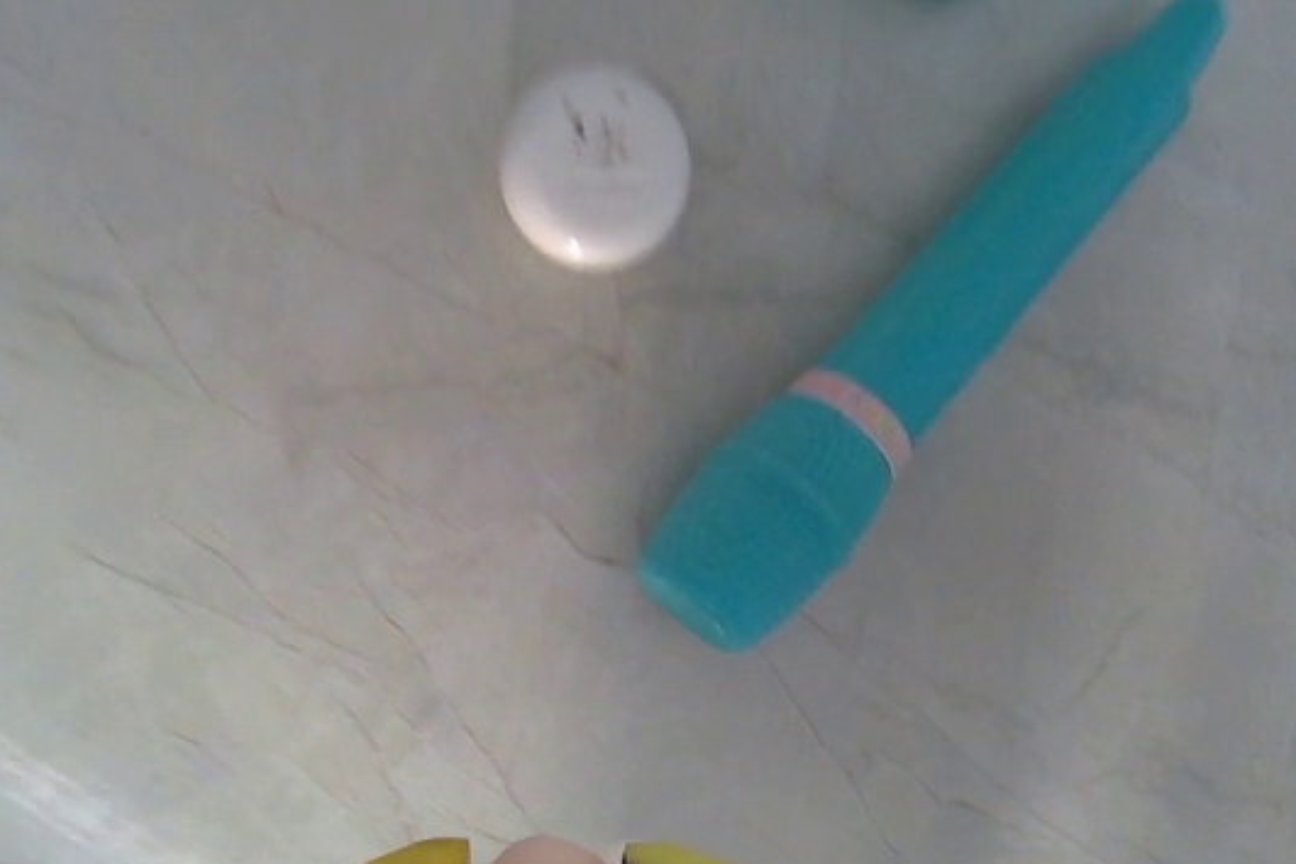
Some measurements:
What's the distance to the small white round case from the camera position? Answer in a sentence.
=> Relative to the camera, the small white round case sits at a depth of 23.6cm.
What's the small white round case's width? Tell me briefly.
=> In reality, the small white round case is 4.9cm wide.
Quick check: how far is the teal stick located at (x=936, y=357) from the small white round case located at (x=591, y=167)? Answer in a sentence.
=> The real-world distance between the teal stick and the small white round case is approximately 10.0cm.
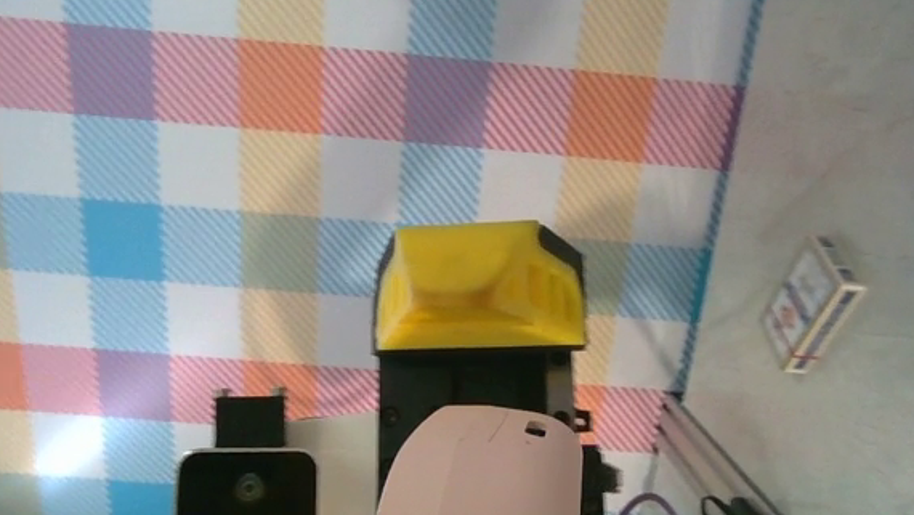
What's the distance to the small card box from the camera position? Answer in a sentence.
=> Relative to the camera, the small card box sits at a depth of 44.8cm.
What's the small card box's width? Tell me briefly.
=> In reality, the small card box is 5.6cm wide.
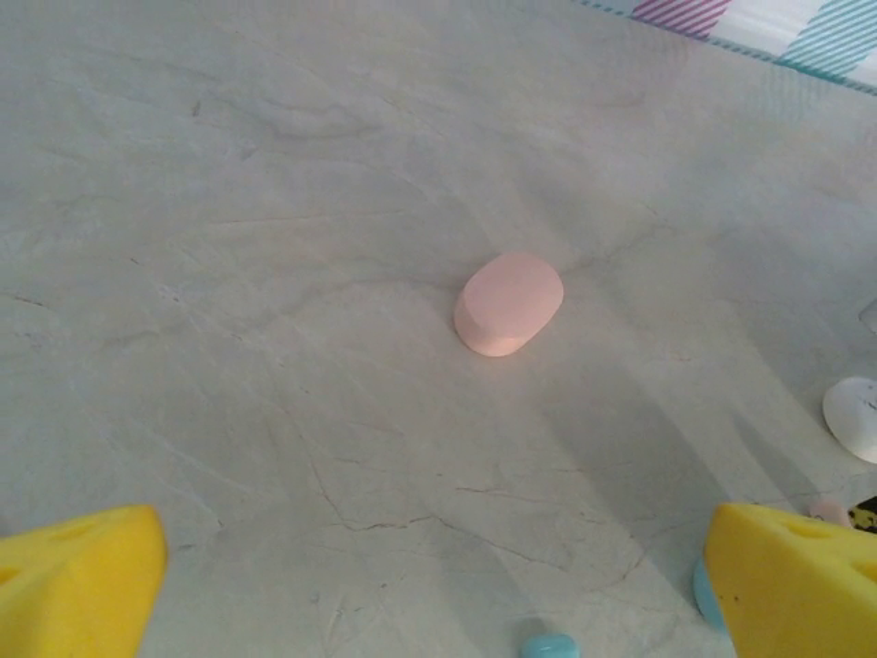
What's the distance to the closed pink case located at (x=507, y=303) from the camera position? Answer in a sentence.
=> Relative to the camera, the closed pink case located at (x=507, y=303) sits at a depth of 25.6cm.
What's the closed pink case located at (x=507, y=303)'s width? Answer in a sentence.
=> In reality, the closed pink case located at (x=507, y=303) is 4.1cm wide.
